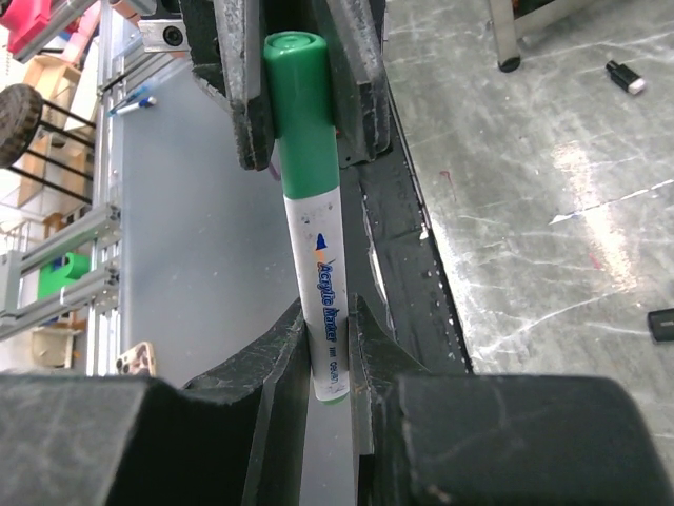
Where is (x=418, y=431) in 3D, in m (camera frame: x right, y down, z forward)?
(0.006, 0.014, 0.032)

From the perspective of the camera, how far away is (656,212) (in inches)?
13.90

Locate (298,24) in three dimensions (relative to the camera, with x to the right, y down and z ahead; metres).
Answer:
(-0.009, -0.044, 0.079)

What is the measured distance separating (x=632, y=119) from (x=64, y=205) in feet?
7.27

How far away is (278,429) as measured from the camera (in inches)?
2.84

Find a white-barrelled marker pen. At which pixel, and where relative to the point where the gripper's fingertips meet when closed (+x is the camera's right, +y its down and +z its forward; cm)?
(325, 285), offset (0.0, -0.9, -3.1)

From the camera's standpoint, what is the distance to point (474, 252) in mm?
418

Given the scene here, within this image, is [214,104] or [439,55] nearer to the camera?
[439,55]

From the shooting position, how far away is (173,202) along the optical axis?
2.176 feet

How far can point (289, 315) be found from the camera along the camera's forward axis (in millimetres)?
117

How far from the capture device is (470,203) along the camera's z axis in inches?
17.06

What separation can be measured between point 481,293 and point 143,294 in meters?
0.50

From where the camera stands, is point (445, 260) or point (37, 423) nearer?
point (37, 423)

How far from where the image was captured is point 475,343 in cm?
39.5

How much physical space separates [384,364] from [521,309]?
1.114ft

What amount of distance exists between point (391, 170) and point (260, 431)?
0.45 m

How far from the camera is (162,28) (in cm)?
12.7
